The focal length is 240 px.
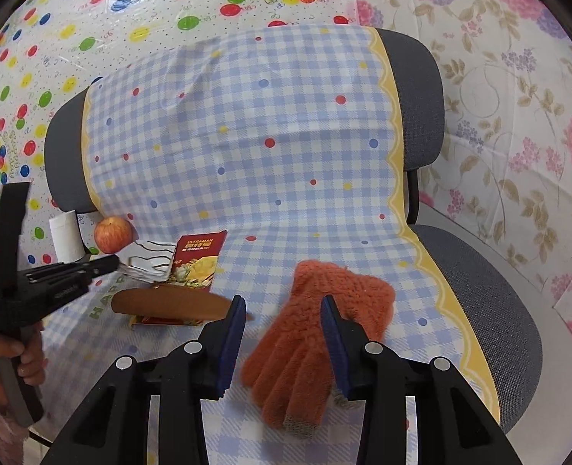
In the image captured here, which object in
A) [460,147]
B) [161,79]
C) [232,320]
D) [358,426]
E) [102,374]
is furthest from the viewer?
[460,147]

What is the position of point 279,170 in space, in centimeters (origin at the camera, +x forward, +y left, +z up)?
(35.9, 1.0, 9.6)

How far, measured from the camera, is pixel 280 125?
0.325m

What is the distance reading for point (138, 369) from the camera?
0.195ft

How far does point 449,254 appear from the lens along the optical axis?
26.7cm

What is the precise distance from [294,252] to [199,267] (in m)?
0.125

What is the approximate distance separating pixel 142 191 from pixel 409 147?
1.470 ft

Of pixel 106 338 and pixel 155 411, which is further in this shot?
pixel 106 338

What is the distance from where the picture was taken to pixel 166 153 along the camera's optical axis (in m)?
0.320

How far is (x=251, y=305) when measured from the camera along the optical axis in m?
0.229

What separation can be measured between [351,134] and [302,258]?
0.200 m

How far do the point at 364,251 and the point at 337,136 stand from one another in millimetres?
173

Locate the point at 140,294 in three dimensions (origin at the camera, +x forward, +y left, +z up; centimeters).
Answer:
(20.1, 14.8, -6.2)

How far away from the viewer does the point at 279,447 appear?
0.112 m

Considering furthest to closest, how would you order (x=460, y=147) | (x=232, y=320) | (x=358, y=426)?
(x=460, y=147)
(x=358, y=426)
(x=232, y=320)

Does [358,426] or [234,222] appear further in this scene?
[234,222]

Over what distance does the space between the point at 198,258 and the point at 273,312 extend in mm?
137

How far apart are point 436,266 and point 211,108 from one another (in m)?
0.385

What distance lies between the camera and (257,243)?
33.3 centimetres

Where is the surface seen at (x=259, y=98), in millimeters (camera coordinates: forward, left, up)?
(312, 39, 201)

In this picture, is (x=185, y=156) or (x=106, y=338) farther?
(x=185, y=156)

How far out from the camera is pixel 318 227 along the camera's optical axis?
0.370 meters

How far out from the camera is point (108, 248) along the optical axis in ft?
1.130
